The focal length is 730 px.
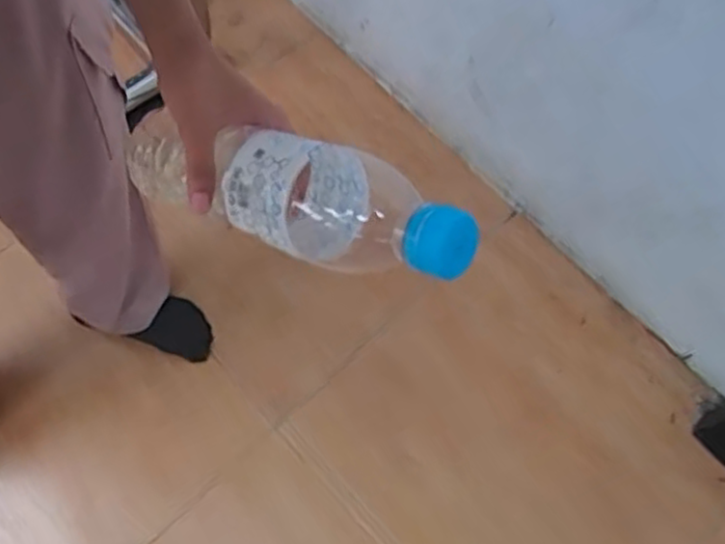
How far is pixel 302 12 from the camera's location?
52.77 inches

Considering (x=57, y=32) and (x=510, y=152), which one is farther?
(x=510, y=152)

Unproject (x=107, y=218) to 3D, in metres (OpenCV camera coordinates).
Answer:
(-0.280, -0.059, 0.766)

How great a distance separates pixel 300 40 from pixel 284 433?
2.437 ft

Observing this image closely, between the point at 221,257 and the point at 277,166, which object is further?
the point at 221,257

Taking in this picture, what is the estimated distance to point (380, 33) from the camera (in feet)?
3.866

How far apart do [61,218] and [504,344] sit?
0.688 meters

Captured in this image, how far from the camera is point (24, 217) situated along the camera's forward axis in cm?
72.5

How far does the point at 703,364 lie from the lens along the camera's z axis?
43.71 inches

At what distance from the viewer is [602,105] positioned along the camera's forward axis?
3.246 feet

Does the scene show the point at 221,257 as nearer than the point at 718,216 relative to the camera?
No

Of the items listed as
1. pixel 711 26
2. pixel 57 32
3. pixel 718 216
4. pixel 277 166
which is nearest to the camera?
pixel 277 166

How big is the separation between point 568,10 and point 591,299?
45.4cm

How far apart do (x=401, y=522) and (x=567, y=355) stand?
1.158ft

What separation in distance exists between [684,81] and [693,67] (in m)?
0.024

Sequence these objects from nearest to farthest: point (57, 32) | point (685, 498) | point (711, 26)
point (57, 32), point (711, 26), point (685, 498)

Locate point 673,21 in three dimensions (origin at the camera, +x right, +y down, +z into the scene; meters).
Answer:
(0.337, -0.279, 0.843)

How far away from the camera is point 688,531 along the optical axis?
1050mm

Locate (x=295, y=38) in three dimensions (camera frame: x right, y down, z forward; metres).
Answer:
(-0.132, -0.451, 1.371)

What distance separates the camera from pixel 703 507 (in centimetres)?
106.7

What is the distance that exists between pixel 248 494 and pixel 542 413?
17.02 inches

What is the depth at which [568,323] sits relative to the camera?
1169 millimetres

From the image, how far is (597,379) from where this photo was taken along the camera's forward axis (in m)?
1.129
